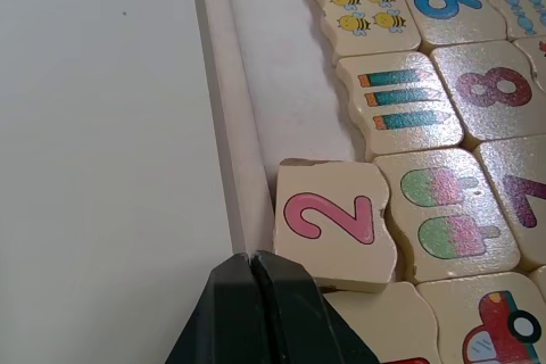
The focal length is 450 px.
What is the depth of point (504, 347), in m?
0.10
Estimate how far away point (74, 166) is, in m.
0.12
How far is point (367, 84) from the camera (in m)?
0.13
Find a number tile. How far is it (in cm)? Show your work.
Pixel: (331, 231)
Edge pixels: (275, 222), (386, 228)
Apparent size = √((386 − 275)² + (228 − 222)²) = 111 px
Physical size ≈ 2.7 cm
Depth = focal length × physical size ÷ apparent size = 450 × 2.7 ÷ 111 = 10.9 cm
